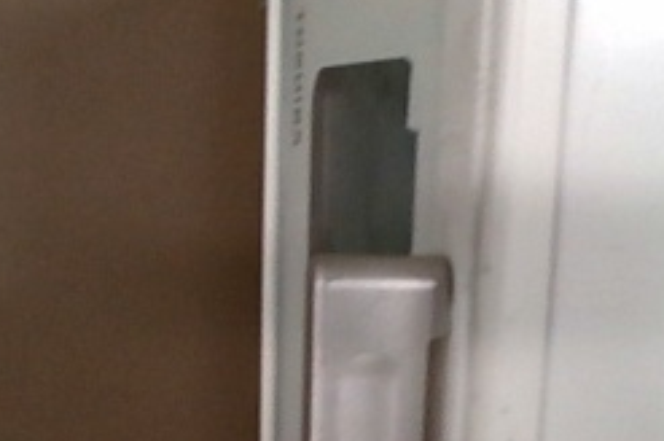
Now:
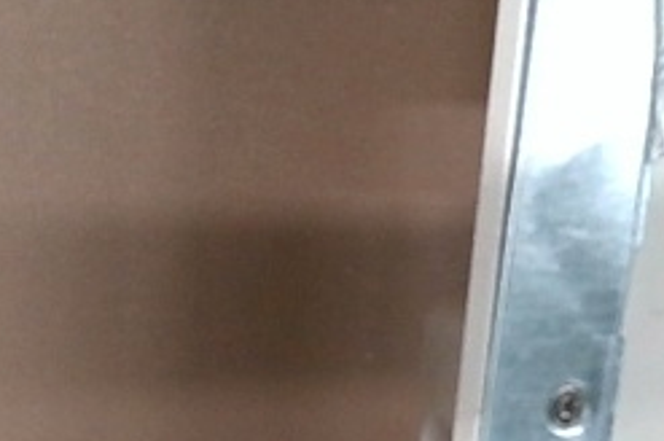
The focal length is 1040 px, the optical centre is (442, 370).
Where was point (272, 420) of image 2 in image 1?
out of view
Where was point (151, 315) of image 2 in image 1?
out of view
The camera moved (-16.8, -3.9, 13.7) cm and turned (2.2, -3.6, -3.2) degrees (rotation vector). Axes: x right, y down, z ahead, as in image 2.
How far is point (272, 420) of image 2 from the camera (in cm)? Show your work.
In image 1: out of view, so can't triangulate
Estimated depth ~ 19.2 cm
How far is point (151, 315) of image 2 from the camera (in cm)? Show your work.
In image 1: out of view, so can't triangulate
Estimated depth ~ 18.0 cm
